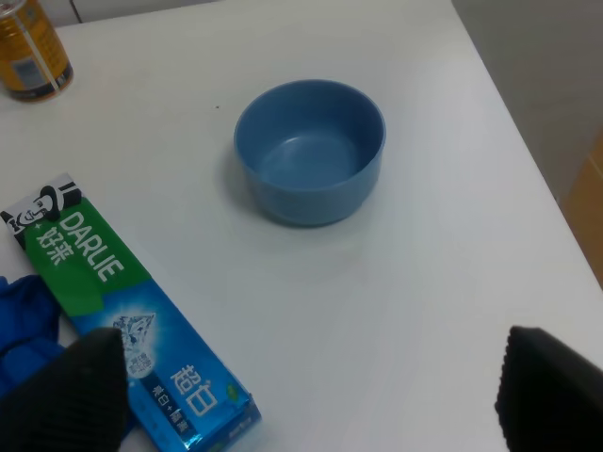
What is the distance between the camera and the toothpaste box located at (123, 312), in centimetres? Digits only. 38.4
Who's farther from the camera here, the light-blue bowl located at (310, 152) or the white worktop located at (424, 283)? light-blue bowl
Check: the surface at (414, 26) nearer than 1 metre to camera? Yes.
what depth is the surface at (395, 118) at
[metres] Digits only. 0.535
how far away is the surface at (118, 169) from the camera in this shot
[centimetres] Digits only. 51.5
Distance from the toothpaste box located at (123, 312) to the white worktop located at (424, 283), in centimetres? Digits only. 21.4
